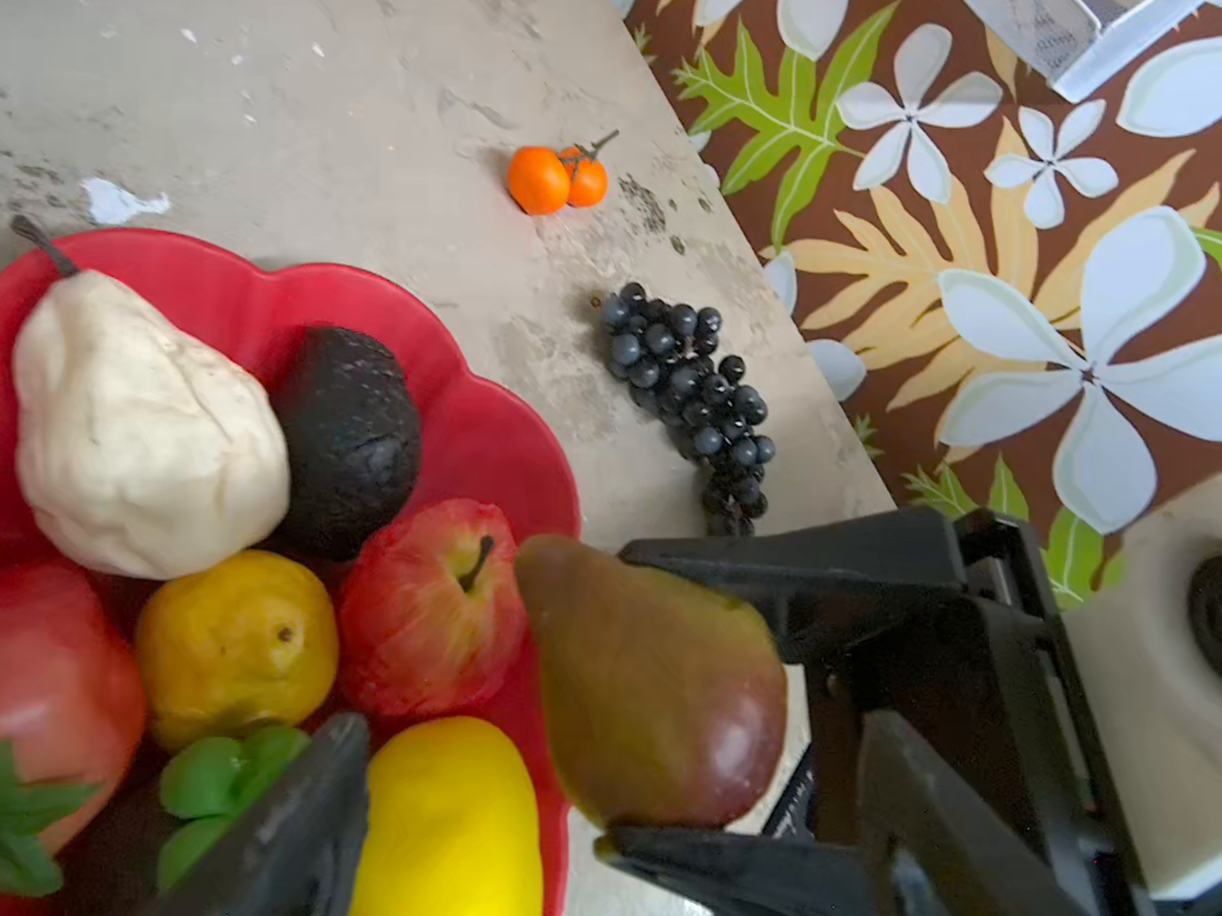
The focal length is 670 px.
In this shot, the vertical image direction of the brown-green pear at <647, 674> with respect to the white pear at <128, 425> is down.
If the brown-green pear at <647, 674> were picked up and set down at the white pear at <128, 425>, it would have traveled across the image to the left.
